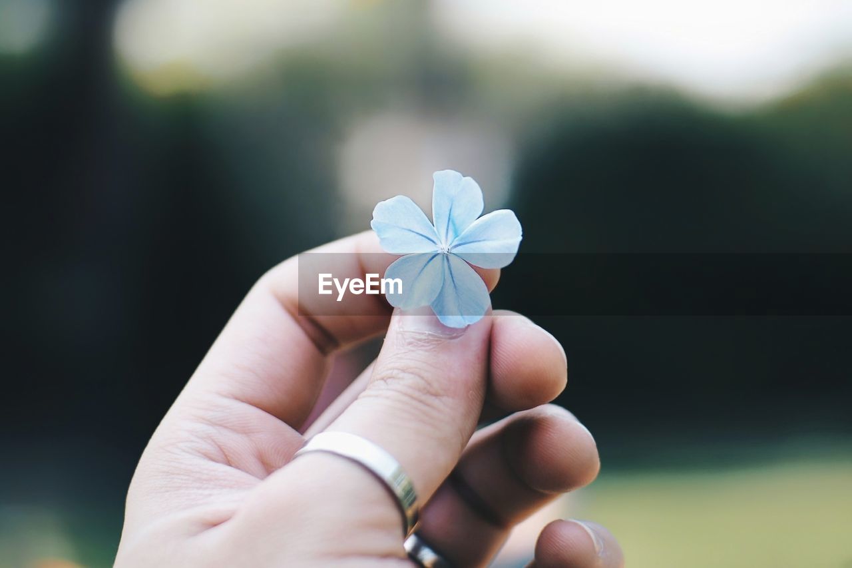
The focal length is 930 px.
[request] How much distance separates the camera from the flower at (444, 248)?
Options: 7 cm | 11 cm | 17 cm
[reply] 17 cm
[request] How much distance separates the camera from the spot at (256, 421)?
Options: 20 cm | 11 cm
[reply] 20 cm
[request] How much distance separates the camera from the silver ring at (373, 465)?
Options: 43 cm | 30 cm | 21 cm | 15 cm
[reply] 15 cm
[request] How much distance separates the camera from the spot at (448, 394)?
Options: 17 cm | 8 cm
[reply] 17 cm
